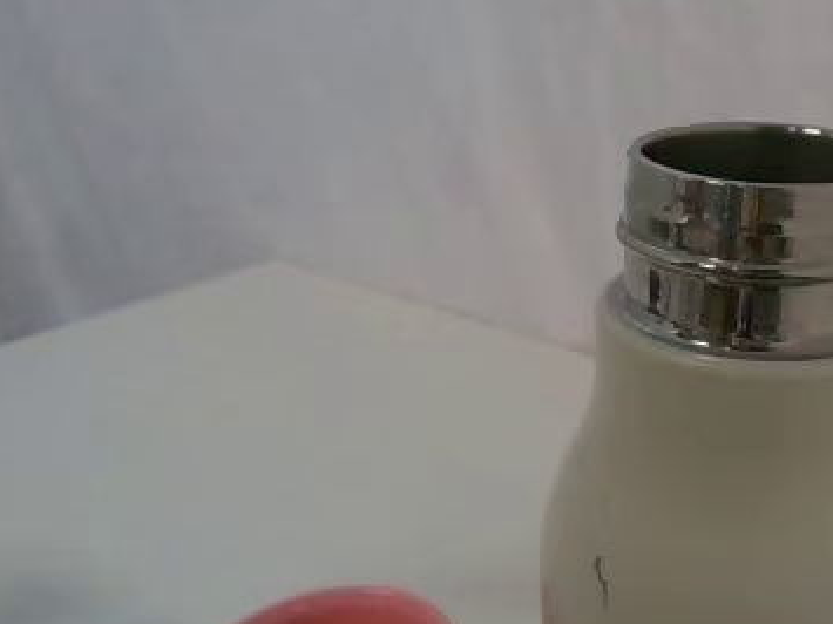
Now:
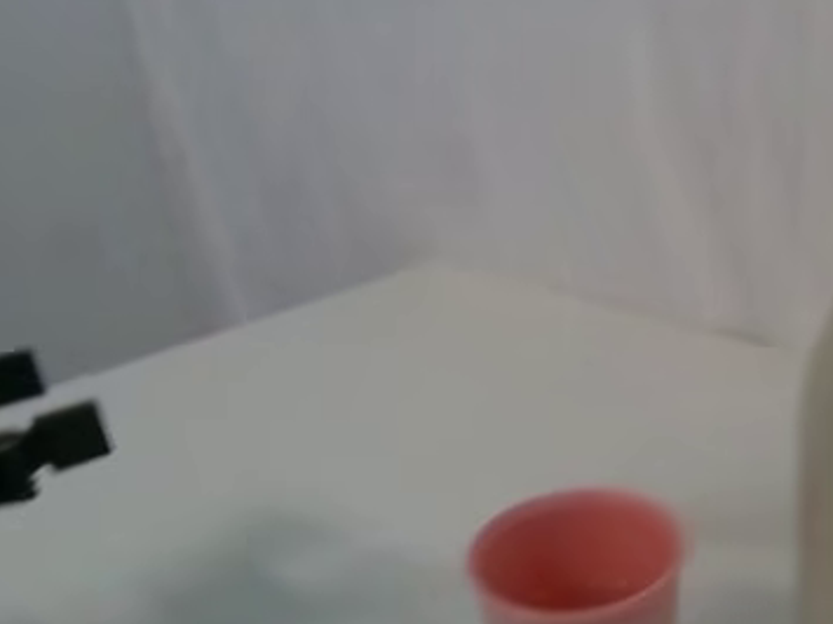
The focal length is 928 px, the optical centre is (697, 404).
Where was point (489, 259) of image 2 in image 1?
[328, 264]
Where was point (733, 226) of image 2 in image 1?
[587, 241]
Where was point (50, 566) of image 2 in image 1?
out of view
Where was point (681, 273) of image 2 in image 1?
[533, 289]
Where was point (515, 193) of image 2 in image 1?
[353, 194]
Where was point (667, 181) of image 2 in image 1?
[516, 189]
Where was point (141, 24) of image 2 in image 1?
out of view
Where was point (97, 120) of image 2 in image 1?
out of view
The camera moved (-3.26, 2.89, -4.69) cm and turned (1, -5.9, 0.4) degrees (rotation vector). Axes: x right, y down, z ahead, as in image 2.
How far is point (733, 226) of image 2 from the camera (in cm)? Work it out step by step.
Same point in image 1: (587, 241)
Lens distortion: small
Without the rotation = (587, 241) rotated by (-1, 5.9, -0.4) degrees = (682, 259)
Disparity in x = 682 - 733 = -51 px
Pixels from centre = 682 - 697 = -15 px
Depth = (focal length * move right - pixels from centre * move ahead) / disparity = (928 * (-3.26) - (-15) * (-4.69)) / (-51) = (-3025.28 - 70.35) / (-51) = -3095.63 / (-51) = 60.7 cm
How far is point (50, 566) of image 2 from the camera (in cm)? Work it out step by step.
Same point in image 1: out of view, so can't triangulate
Depth ≈ 43.1 cm
